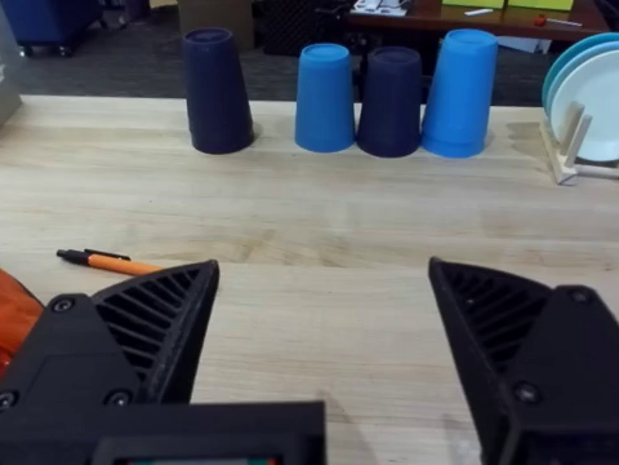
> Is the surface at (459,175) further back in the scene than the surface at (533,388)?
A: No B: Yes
B
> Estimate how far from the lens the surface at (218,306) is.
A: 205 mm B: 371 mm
B
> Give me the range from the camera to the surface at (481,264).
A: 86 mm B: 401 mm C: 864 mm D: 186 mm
B
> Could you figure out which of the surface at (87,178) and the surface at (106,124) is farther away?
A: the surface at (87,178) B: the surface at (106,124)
B
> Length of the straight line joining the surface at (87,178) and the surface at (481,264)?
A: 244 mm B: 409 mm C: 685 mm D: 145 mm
B
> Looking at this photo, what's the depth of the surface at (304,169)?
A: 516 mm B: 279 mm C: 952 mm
A
